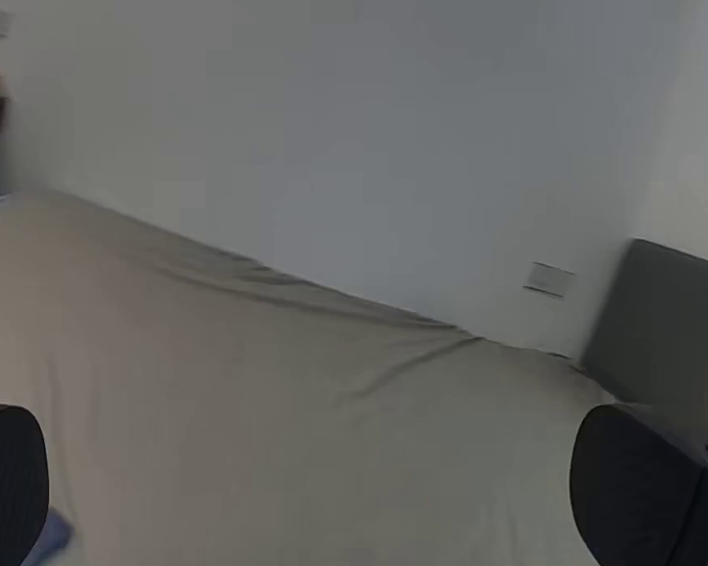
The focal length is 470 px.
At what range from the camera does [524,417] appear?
1.077 m

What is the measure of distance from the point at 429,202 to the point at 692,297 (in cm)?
88.3

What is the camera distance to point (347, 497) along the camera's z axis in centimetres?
62.6

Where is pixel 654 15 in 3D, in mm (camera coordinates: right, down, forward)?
(1146, -902, 1292)

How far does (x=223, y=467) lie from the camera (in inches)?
22.91

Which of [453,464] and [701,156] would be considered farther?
[701,156]

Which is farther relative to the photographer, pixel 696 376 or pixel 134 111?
pixel 134 111

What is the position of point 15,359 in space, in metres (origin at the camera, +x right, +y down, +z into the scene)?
(-0.469, 0.133, 0.543)

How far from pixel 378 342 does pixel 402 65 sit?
0.831m

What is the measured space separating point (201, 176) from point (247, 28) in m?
0.496

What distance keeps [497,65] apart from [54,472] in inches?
59.17

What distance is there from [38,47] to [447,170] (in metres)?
1.478

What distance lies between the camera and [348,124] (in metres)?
1.364

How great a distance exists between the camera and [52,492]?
40.8 cm

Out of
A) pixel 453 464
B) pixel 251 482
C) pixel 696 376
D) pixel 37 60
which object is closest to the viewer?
pixel 251 482

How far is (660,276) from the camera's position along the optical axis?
133.6 centimetres

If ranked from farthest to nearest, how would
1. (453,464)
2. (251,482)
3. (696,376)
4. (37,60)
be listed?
(37,60)
(696,376)
(453,464)
(251,482)

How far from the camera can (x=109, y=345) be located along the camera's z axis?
69.5 centimetres

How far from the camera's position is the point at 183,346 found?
2.635 ft

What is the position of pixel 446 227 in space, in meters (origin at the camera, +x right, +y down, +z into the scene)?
(0.299, -0.173, 1.482)

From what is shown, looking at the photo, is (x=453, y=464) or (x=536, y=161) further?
(x=536, y=161)

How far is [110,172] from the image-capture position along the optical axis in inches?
53.86

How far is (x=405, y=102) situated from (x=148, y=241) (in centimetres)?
86.6
